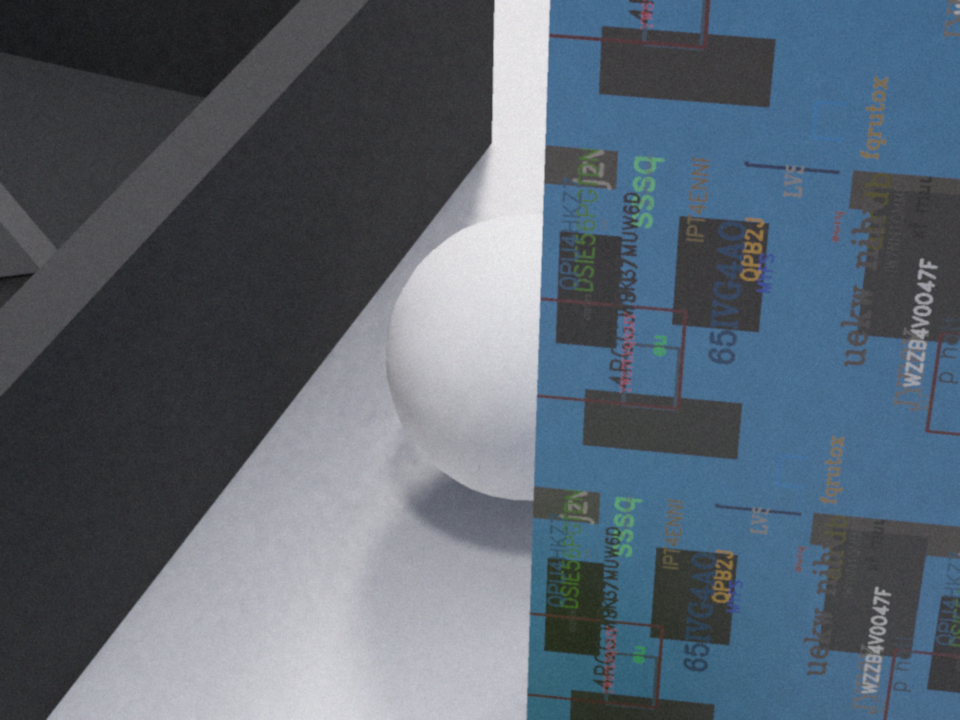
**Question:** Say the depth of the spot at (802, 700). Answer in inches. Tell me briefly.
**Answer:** 15.3 inches from the camera.

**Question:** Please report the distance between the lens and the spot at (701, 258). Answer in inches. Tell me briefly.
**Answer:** Depth: 13.6 inches.

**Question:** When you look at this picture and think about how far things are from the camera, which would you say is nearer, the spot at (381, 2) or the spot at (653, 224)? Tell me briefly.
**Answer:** The spot at (653, 224), I think.

